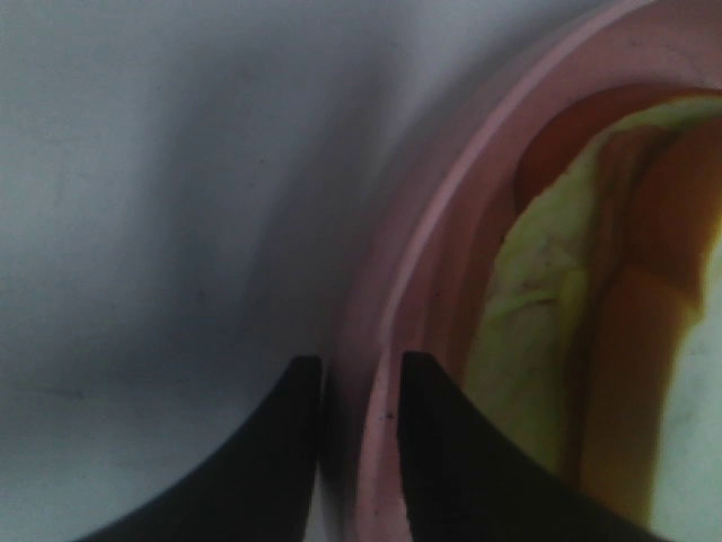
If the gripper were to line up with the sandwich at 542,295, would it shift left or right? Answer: right
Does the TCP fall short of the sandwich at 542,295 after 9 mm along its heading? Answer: yes
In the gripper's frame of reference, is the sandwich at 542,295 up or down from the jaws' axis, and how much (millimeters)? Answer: up: 13 mm
